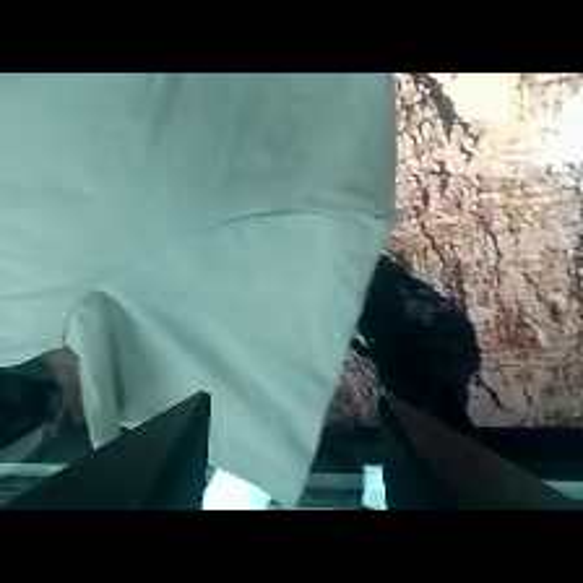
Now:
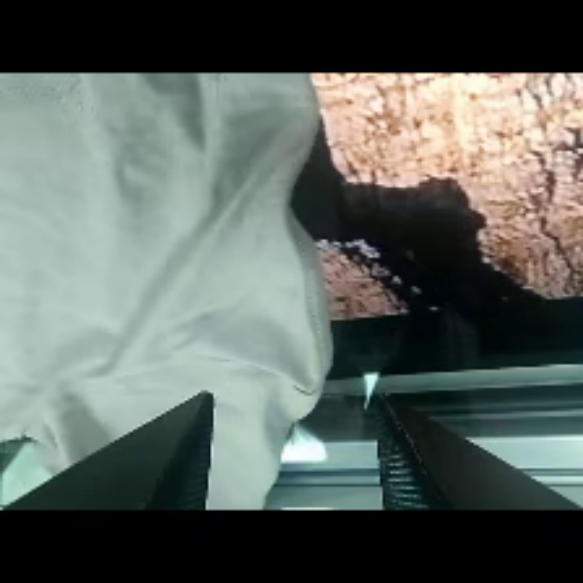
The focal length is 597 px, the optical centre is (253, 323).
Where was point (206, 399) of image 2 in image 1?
on the gripper
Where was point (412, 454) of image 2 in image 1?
on the gripper
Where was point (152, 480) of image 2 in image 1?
on the gripper
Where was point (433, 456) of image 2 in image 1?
on the gripper
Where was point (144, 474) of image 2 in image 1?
on the gripper
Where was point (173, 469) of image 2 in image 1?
on the gripper
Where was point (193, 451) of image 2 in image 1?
on the gripper
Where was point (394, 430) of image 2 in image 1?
on the gripper
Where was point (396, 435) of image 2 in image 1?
on the gripper
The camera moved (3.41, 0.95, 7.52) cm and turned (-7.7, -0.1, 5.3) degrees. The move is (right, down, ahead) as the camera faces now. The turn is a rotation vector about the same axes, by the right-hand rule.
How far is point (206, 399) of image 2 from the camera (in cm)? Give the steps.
In image 1: it moves with the camera, so can't triangulate
Depth ≈ 16.1 cm
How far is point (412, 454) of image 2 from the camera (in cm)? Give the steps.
In image 1: it moves with the camera, so can't triangulate
Depth ≈ 13.6 cm
